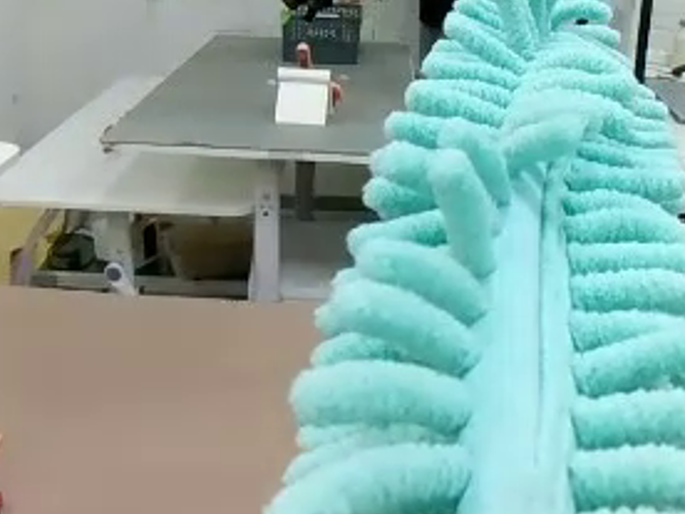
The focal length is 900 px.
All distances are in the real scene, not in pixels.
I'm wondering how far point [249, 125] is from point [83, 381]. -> About 1.10 meters.
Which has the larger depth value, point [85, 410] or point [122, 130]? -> Point [122, 130].
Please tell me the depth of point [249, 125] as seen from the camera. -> About 1.76 meters.
